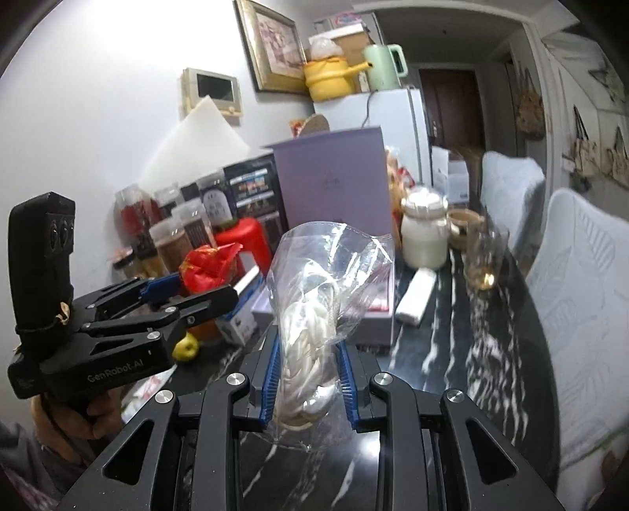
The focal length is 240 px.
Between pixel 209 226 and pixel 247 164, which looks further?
pixel 247 164

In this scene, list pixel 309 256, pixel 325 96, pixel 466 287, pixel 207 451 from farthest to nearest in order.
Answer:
pixel 325 96, pixel 466 287, pixel 309 256, pixel 207 451

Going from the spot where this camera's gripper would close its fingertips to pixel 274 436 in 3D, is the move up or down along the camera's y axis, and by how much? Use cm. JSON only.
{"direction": "down", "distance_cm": 5.0}

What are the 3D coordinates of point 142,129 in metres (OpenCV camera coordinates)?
(-0.389, -0.323, 0.395)

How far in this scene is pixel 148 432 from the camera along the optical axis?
0.051 metres

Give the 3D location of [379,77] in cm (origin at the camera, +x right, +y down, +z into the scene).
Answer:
(31.0, -85.1, 79.8)

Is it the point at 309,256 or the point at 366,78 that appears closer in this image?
the point at 309,256

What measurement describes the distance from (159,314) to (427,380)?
0.305 meters

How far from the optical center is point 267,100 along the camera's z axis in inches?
31.21

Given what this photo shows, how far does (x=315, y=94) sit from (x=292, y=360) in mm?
1181

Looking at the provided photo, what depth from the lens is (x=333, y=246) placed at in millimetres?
140

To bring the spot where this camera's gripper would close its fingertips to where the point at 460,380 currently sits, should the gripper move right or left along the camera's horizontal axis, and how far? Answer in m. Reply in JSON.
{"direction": "right", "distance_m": 0.197}

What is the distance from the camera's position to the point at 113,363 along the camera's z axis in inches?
3.03

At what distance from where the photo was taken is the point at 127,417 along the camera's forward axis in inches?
10.39

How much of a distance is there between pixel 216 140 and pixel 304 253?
24.36 inches

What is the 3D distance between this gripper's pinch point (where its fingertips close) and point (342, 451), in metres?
0.192

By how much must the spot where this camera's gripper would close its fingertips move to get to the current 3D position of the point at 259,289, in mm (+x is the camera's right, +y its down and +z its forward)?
(-93, 1, 304)

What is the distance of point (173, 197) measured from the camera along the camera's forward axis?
41.2 cm

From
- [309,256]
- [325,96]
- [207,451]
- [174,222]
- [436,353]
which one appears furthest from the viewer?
[325,96]

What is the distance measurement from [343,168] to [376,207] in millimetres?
100

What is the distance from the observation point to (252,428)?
2.66 inches

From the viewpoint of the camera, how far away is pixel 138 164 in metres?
0.410

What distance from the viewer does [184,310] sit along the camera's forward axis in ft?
0.413

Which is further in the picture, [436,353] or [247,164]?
[247,164]

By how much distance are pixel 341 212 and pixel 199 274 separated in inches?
14.75

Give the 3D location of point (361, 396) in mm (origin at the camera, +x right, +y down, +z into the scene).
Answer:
(18, 44, 73)

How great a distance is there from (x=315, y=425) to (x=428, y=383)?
0.233 metres
